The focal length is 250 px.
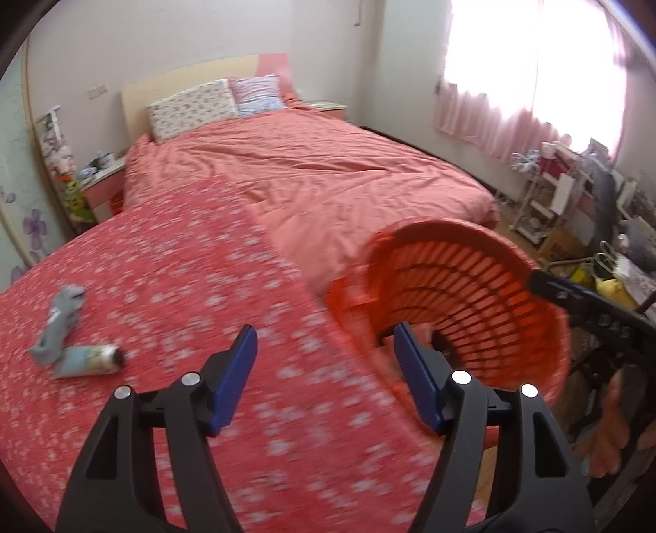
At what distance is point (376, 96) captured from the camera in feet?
7.845

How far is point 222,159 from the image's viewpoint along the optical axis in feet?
3.446

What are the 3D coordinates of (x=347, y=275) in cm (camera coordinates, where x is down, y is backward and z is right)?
(0.6, -23.5, 2.0)

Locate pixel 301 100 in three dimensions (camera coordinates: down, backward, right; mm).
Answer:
(-1578, -1978, -233)

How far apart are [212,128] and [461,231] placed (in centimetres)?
174.7

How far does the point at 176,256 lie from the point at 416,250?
0.295 m

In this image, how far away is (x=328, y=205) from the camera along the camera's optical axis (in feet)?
2.412

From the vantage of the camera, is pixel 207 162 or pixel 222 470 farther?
pixel 207 162

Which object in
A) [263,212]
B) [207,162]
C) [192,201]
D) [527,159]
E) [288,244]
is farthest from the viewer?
[527,159]

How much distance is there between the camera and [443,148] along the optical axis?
7.052 feet

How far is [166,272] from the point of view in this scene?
0.715 ft

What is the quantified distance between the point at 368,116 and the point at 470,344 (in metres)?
3.035

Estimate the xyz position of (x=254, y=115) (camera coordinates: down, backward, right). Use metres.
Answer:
(-1.166, -1.607, -0.541)

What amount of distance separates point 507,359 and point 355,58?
10.023 ft

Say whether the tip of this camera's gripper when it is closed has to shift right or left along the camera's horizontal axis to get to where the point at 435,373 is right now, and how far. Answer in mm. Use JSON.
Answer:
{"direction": "right", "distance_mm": 38}

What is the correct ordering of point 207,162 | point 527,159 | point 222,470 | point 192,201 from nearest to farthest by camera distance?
1. point 222,470
2. point 192,201
3. point 207,162
4. point 527,159

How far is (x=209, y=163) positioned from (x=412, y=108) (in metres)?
2.217

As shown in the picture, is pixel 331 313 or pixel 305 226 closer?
pixel 331 313

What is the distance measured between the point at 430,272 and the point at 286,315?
0.816 feet

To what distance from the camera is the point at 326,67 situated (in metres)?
1.996

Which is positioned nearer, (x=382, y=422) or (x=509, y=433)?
(x=509, y=433)

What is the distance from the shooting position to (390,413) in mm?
142

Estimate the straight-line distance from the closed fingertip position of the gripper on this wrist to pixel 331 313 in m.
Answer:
0.081

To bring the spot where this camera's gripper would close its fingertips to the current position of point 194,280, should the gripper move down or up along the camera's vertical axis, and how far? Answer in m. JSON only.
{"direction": "up", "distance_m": 0.024}

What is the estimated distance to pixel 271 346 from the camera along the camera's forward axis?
0.174 metres

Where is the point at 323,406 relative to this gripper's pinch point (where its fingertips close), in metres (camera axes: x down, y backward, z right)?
(0.054, -0.014, -0.001)

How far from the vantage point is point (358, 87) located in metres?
2.361
